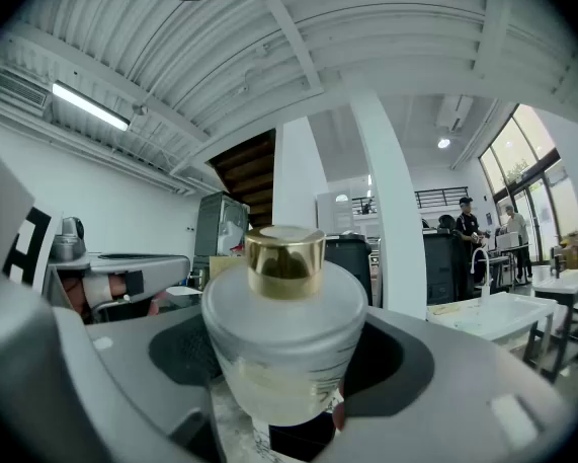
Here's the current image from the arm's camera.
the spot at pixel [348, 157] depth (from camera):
5.09 metres.
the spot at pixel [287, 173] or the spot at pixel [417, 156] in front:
The spot at pixel [287, 173].
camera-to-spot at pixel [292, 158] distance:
1.63 metres.
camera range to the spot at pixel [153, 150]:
1.91 metres.
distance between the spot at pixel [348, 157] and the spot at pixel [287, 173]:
4.70 metres.
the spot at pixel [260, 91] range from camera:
1.28 metres.
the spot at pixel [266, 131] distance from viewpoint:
1.74 metres.
